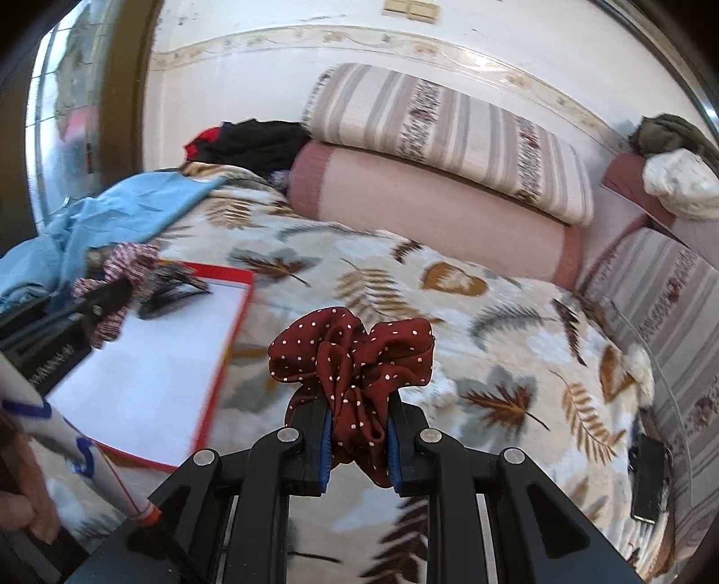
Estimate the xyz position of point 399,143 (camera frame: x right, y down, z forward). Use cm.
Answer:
(9.3, -35.0, 49.5)

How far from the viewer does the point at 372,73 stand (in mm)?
512

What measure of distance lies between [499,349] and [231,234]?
500mm

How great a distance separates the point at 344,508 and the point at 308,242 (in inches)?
17.00

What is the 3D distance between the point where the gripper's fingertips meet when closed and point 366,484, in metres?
0.13

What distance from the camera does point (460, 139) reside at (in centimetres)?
48.5

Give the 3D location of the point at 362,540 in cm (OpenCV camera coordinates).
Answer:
(0.6, 17.5, 15.6)

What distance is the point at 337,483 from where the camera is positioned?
194 millimetres

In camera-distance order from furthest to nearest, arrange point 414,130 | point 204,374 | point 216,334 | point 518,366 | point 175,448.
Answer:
1. point 414,130
2. point 518,366
3. point 216,334
4. point 204,374
5. point 175,448

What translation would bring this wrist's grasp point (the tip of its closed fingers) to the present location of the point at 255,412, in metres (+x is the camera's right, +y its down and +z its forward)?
(-0.093, 0.058, 0.102)

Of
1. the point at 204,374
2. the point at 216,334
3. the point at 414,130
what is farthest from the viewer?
the point at 414,130

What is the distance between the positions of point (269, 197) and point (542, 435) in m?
0.71

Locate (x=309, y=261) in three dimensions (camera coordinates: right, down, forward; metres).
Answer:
(-0.074, -0.080, 0.444)

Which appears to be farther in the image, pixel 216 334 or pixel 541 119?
pixel 541 119

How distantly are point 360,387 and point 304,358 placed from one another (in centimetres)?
3.3

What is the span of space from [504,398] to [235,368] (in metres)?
0.32

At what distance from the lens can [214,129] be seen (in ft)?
2.37

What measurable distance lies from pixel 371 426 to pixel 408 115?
630 mm

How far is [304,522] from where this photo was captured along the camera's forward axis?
161mm

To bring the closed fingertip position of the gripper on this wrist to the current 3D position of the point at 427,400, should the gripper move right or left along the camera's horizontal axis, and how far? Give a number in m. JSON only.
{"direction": "right", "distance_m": 0.066}

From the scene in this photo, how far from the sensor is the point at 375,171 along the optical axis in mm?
574

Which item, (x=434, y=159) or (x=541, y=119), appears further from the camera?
(x=541, y=119)

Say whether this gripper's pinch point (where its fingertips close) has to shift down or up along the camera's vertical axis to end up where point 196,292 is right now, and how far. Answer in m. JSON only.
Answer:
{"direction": "up", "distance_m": 0.060}

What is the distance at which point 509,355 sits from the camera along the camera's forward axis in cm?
35.9

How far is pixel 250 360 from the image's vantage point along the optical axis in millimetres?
275

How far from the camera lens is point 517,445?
9.66 inches

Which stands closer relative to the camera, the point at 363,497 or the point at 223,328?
the point at 363,497
